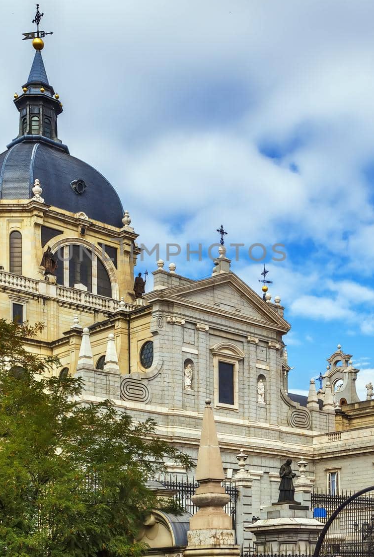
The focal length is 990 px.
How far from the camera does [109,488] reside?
73.4 ft

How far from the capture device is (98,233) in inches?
2730

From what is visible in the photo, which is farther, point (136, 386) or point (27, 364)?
point (136, 386)

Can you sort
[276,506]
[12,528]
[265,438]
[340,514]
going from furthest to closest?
[265,438], [340,514], [276,506], [12,528]

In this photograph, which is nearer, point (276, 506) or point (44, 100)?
point (276, 506)

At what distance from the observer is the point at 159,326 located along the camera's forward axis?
5177 centimetres

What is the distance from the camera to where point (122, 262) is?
70177 mm

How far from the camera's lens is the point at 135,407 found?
48.7m

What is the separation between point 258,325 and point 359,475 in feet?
32.6

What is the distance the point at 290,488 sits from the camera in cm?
2894

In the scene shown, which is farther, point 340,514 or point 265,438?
point 265,438

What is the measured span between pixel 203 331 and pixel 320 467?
11117 mm

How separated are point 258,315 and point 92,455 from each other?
34112 millimetres

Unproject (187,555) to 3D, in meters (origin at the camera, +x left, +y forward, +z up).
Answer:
(-0.01, 22.43, -6.25)

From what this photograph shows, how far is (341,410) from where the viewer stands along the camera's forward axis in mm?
78376

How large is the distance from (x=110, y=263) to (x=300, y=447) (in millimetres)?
20158

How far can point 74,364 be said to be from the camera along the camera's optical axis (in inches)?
2174

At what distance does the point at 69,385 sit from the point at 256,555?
7.03 m

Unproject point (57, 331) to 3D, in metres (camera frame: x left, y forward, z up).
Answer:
(7.98, 60.71, -3.29)

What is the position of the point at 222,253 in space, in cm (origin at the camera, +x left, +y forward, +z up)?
(-200, 5603, 142)

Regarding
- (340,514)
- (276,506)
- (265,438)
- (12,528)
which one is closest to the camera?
(12,528)

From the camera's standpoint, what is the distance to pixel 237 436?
53.2 meters

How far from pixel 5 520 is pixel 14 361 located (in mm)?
9890
